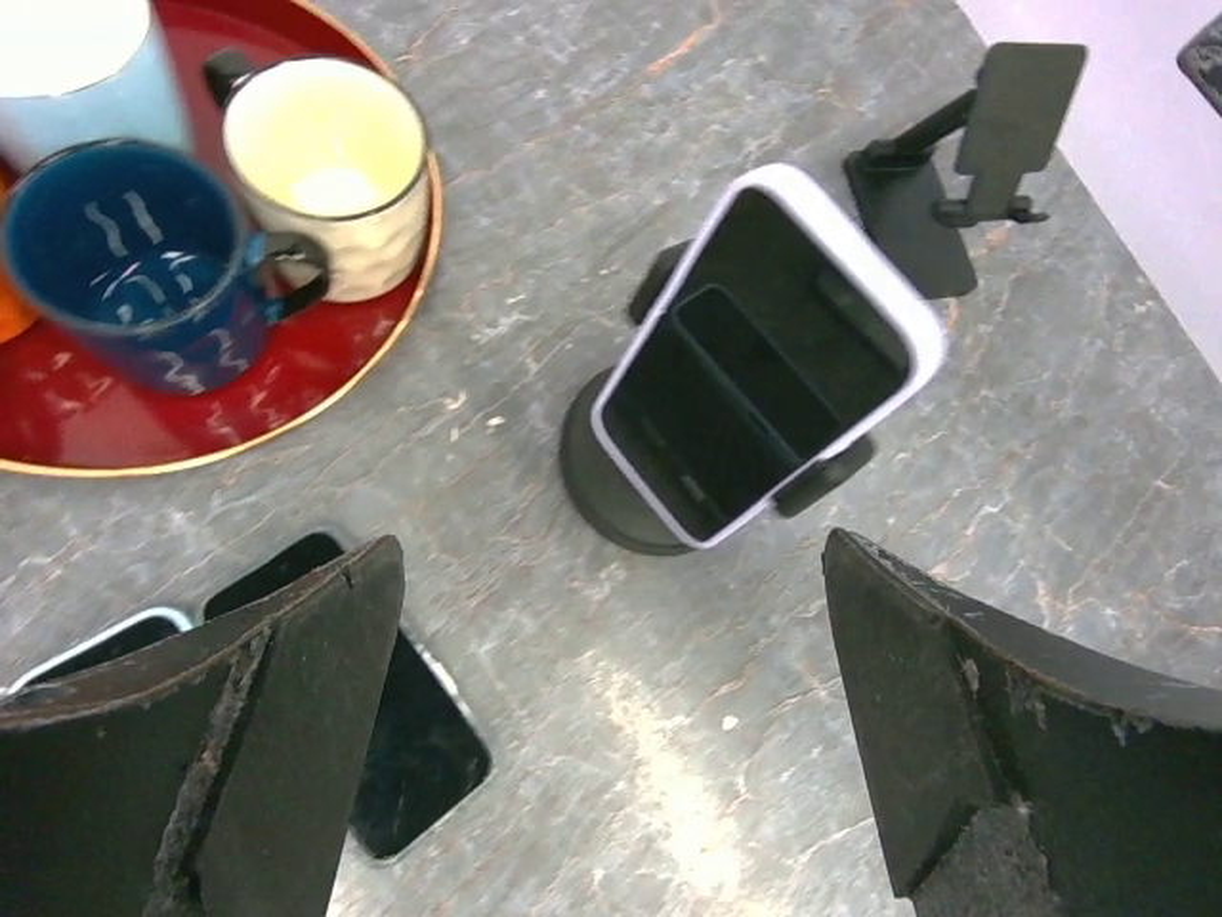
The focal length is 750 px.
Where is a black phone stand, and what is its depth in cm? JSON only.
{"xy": [1012, 115], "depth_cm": 41.2}
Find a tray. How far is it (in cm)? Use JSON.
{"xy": [79, 421], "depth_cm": 35.5}
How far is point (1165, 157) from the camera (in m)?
0.554
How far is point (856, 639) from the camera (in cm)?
13.0
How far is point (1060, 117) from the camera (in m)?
0.423
